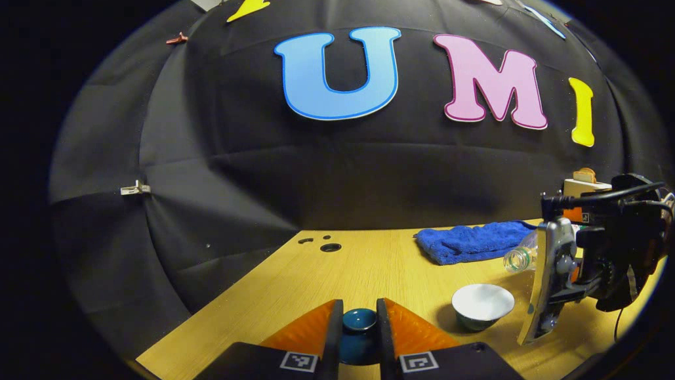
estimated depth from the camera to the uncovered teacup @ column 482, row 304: 177 millimetres
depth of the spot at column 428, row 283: 311 millimetres
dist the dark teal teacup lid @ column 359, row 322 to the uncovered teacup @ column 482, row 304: 196 millimetres
